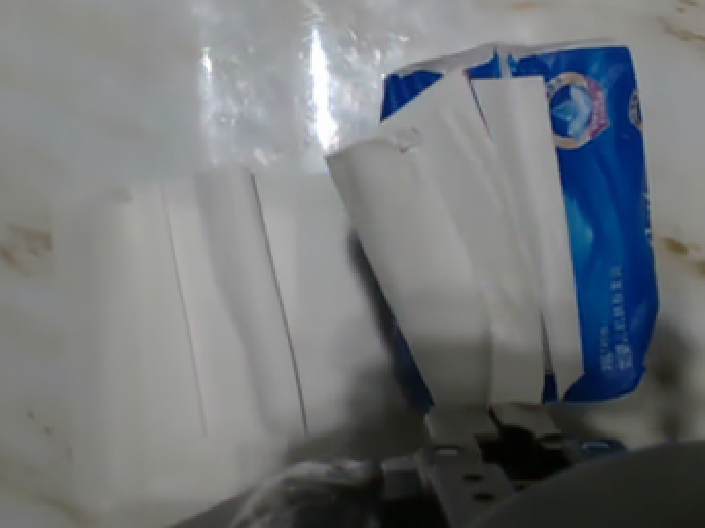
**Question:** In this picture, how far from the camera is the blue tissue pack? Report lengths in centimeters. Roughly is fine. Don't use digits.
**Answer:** thirty-seven centimetres

